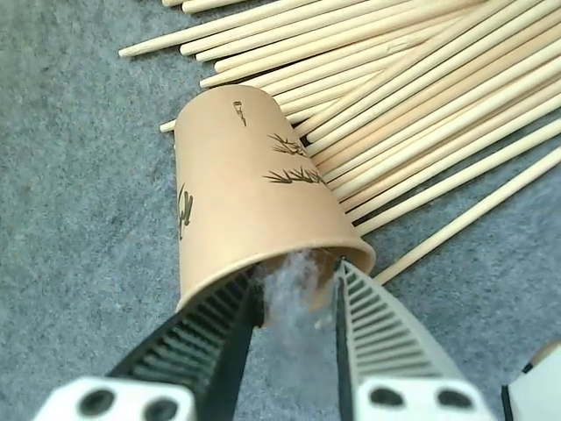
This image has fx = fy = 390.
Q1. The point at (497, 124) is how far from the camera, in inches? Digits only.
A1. 7.1

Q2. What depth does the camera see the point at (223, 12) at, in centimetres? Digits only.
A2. 19.5

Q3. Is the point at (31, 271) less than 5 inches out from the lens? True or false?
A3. False

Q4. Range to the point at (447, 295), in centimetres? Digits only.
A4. 21.0

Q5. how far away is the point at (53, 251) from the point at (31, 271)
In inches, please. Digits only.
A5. 1.1

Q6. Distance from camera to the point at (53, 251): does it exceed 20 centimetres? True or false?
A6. True

